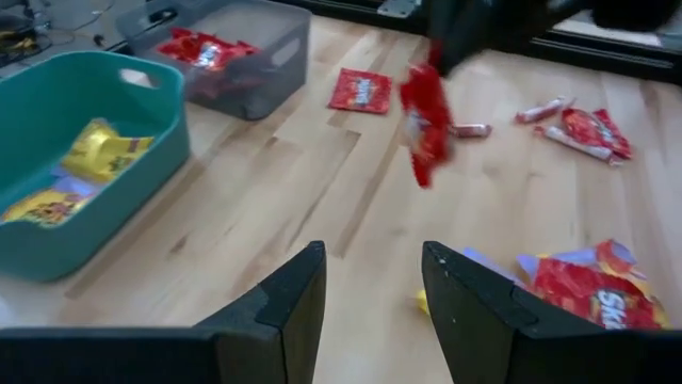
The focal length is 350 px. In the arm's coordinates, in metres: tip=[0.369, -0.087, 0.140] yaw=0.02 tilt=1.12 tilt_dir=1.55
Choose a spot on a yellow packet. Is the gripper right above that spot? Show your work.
Yellow packet: pixel (48, 207)
Going straight down, the gripper lands: below the image
Error right in the image ≈ -0.243 m
Error up in the image ≈ 0.125 m
Image right, in the arm's axes = (cos(yaw), sin(yaw)) = (cos(0.02), sin(0.02)) = (1.000, 0.020)
Image up, in the arm's axes = (-sin(yaw), cos(yaw)) = (-0.020, 1.000)
Move = error right * image right + error up * image up = -0.243 * (1.000, 0.020) + 0.125 * (-0.020, 1.000) = (-0.245, 0.120) m
Goal = tip + move = (0.369, -0.087) + (-0.245, 0.120) = (0.124, 0.033) m
Length of the move = sqrt((-0.245)^2 + 0.120^2) = 0.273 m
Lined up (within 0.02 m)? 0.273 >= 0.02, so no
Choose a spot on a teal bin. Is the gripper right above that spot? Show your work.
Teal bin: pixel (69, 91)
Going straight down, the gripper lands: below the image
Error right in the image ≈ -0.272 m
Error up in the image ≈ 0.243 m
Image right, in the arm's axes = (cos(yaw), sin(yaw)) = (cos(0.02), sin(0.02)) = (1.000, 0.020)
Image up, in the arm's axes = (-sin(yaw), cos(yaw)) = (-0.020, 1.000)
Move = error right * image right + error up * image up = -0.272 * (1.000, 0.020) + 0.243 * (-0.020, 1.000) = (-0.277, 0.238) m
Goal = tip + move = (0.369, -0.087) + (-0.277, 0.238) = (0.092, 0.151) m
Length of the move = sqrt((-0.277)^2 + 0.238^2) = 0.365 m
Lined up (within 0.02 m)? 0.365 >= 0.02, so no
